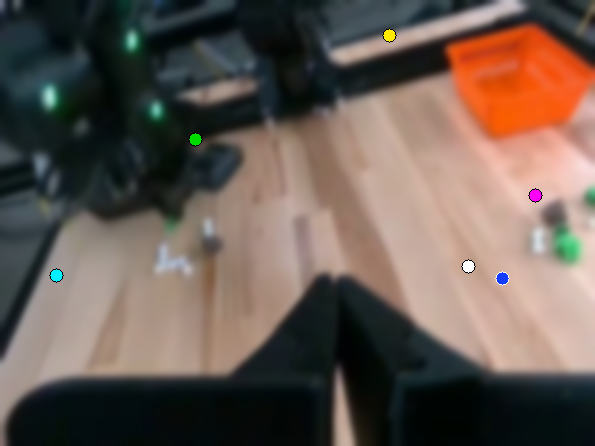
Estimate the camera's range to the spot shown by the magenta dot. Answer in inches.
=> Approx. 15.2 inches
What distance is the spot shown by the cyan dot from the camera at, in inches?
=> Approx. 18.8 inches
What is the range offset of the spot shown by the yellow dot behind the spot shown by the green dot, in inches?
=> Approx. 3.9 inches
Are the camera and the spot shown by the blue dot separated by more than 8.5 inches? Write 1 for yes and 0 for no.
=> 1
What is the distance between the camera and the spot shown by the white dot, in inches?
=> Approx. 13.8 inches
